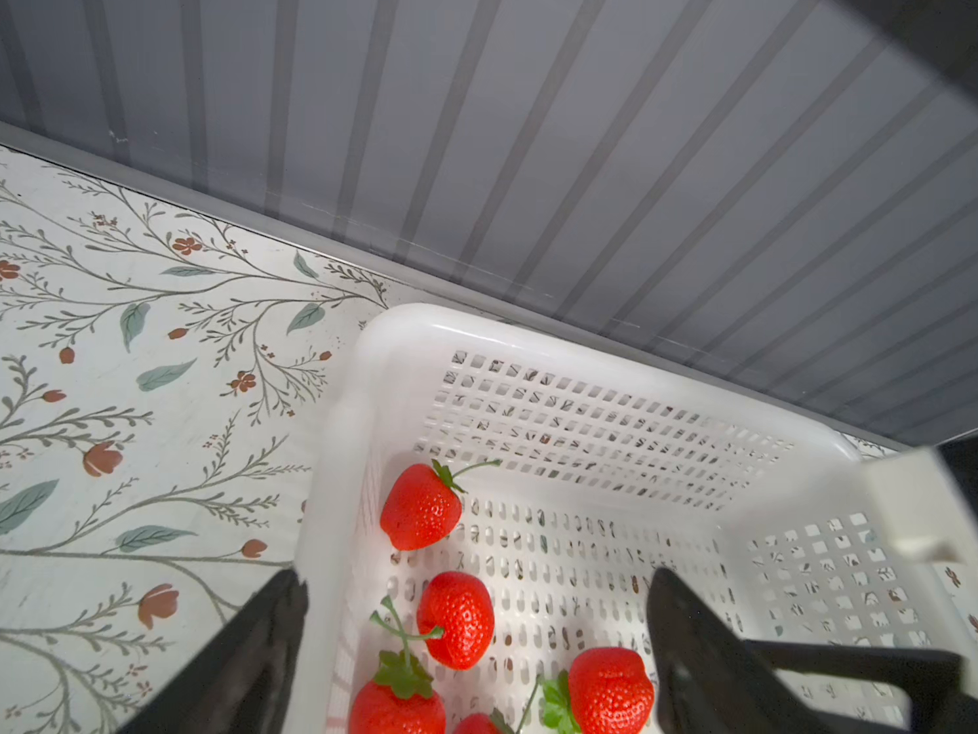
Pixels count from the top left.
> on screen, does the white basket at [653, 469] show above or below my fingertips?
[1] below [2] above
2
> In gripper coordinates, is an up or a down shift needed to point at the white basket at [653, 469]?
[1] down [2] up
1
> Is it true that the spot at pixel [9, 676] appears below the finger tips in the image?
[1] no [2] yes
2
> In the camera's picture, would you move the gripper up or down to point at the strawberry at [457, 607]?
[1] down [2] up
1
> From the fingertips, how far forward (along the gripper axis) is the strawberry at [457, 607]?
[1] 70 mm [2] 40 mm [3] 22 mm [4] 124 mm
1
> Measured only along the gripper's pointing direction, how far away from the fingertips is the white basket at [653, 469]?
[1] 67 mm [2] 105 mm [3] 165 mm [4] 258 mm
3
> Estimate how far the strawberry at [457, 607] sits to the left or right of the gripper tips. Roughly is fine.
7 mm to the left
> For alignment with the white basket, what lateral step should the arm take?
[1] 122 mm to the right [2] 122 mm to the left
1
